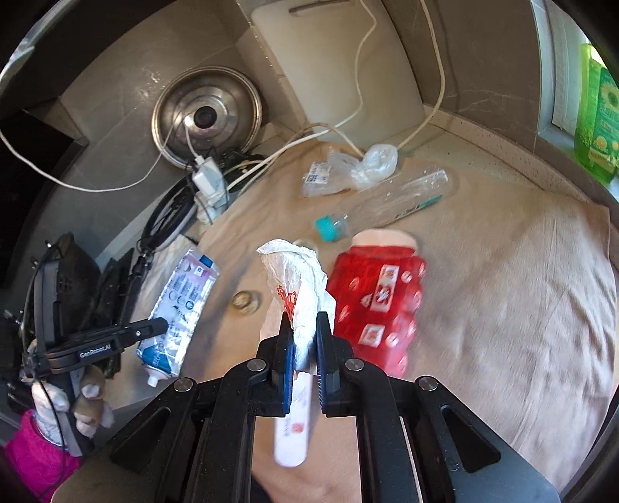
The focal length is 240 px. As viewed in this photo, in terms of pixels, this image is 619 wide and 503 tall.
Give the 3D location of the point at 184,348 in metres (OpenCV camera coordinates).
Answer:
(-0.141, 0.107, 0.239)

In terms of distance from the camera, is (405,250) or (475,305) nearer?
(475,305)

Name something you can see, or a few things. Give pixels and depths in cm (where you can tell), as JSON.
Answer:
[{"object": "steel pot lid", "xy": [207, 116], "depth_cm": 48.4}, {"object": "small clear ring", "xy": [246, 302]}, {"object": "clear bottle", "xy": [391, 205]}, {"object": "red wrapper", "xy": [379, 310], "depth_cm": 20.3}, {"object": "crumpled white paper wrapper", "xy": [296, 279], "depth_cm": 10.9}, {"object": "crumpled clear plastic bag", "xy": [348, 170]}]

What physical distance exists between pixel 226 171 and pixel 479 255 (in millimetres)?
571

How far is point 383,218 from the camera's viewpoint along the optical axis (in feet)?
0.91

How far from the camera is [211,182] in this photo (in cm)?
41.7

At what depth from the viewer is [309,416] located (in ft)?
0.61

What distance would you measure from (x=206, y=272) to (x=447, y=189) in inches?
13.75

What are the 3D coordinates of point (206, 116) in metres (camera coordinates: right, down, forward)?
(-0.246, -0.351, 0.482)

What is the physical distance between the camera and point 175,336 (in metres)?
0.23

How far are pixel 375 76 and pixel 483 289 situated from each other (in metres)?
0.42

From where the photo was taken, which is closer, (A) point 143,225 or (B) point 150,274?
(B) point 150,274

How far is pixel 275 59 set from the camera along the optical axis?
1.006ft

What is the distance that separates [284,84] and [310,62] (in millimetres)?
65

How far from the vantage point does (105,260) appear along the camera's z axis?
62.6 cm

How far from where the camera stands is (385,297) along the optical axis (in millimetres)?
209

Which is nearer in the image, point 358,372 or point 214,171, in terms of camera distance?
point 358,372

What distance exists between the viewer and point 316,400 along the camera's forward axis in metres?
0.20
